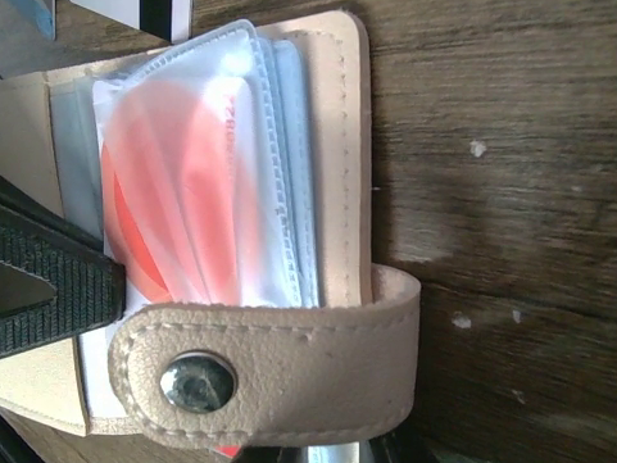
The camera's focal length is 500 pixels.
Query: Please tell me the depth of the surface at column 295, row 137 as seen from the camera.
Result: 3.3 in
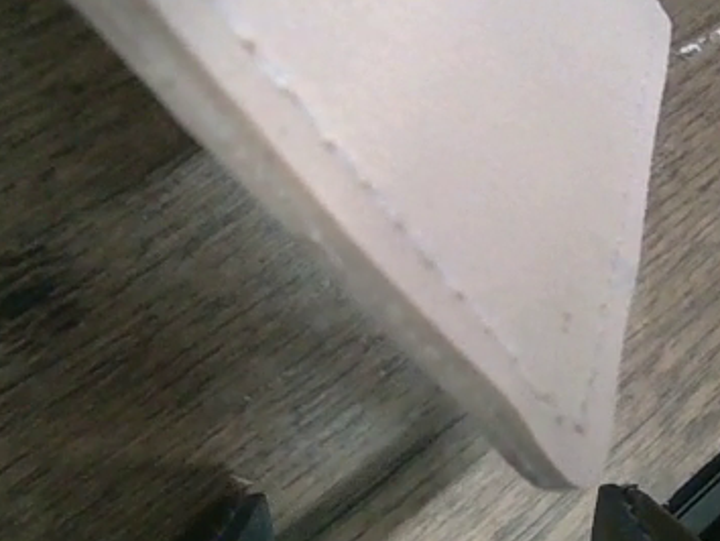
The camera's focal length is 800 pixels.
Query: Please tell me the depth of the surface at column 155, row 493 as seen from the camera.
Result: 3.7 in
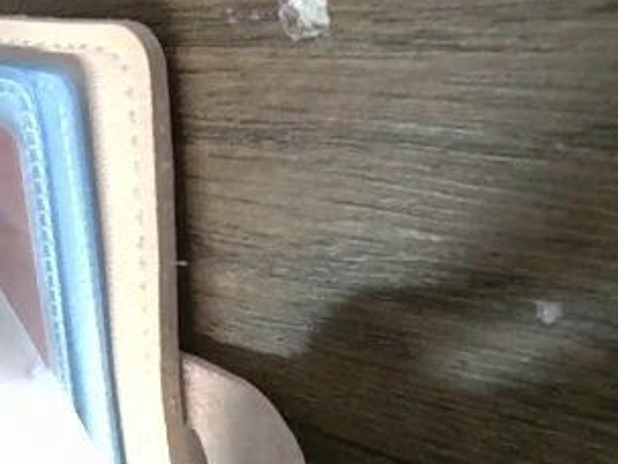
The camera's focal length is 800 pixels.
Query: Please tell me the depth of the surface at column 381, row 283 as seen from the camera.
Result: 3.2 in
